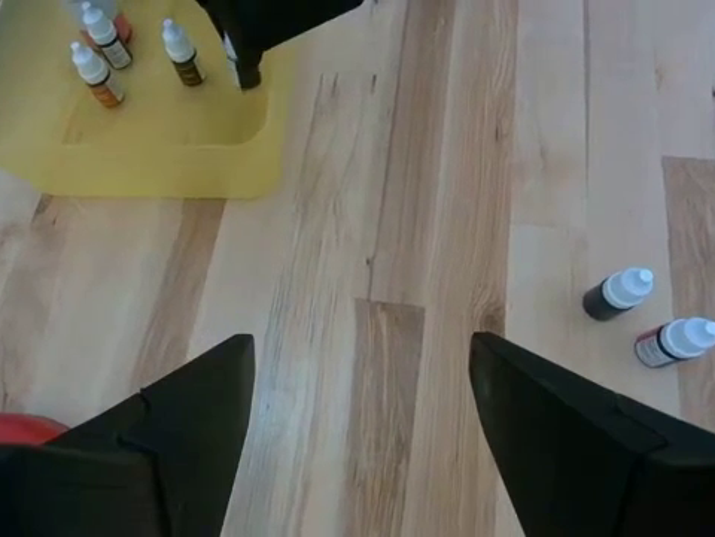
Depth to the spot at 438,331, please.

about 270 millimetres

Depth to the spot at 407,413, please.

about 255 millimetres

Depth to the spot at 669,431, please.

about 65 millimetres

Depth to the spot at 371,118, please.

about 322 millimetres

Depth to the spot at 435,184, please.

about 303 millimetres

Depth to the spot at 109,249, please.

about 294 millimetres

